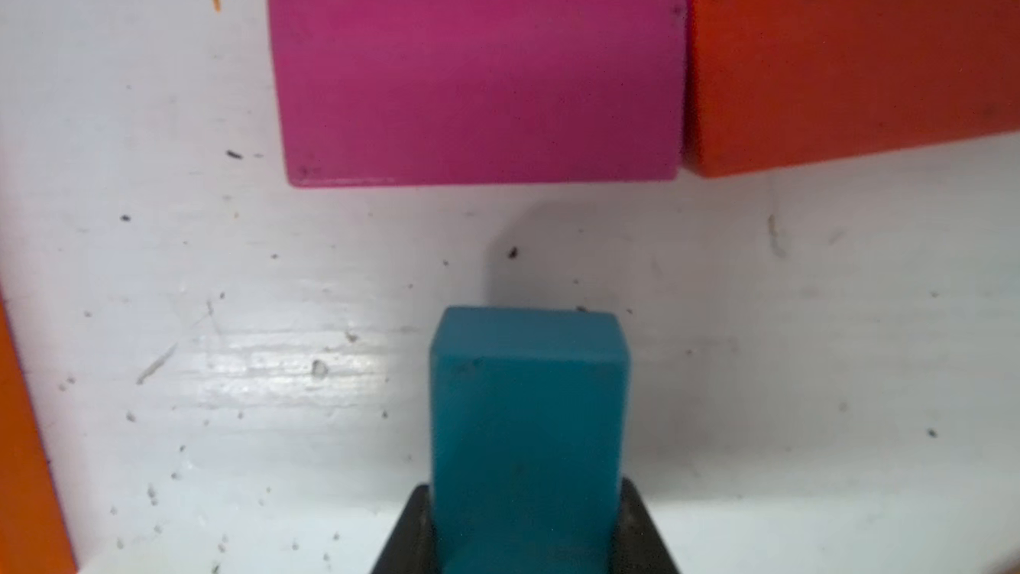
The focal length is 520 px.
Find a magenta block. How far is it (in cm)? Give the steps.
Position in the image: (442, 77)
Edge pixels: (276, 81), (684, 74)
Size in the image = √((684 − 276)² + (81 − 74)²) = 408 px
Physical size ≈ 5.9 cm
Distance from the camera = focal length × physical size ÷ size in the image = 520 × 5.9 ÷ 408 = 7.5 cm
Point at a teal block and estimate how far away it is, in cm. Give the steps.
Position in the image: (528, 374)
Edge pixels: (432, 492), (618, 492)
Size in the image = 618 − 432 = 186 px
Physical size ≈ 2.8 cm
Distance from the camera = focal length × physical size ÷ size in the image = 520 × 2.8 ÷ 186 = 7.8 cm
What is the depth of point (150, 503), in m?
0.10
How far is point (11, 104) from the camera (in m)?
0.09
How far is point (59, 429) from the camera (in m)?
0.10
